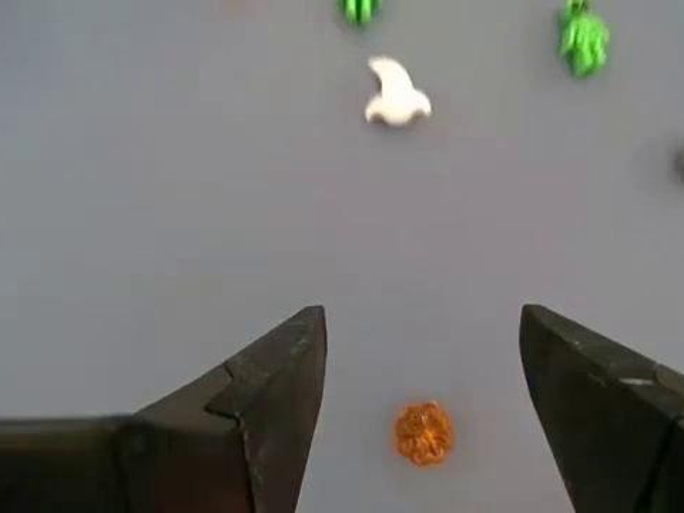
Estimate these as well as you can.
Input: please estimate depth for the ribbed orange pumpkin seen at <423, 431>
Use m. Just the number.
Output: 0.169
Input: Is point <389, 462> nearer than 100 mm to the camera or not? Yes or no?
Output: No
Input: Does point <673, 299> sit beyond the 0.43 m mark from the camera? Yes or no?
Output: No
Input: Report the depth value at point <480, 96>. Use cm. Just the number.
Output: 19.9
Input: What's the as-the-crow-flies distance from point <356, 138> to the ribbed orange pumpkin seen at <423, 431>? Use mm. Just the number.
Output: 118
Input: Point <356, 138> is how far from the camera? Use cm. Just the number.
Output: 19.4
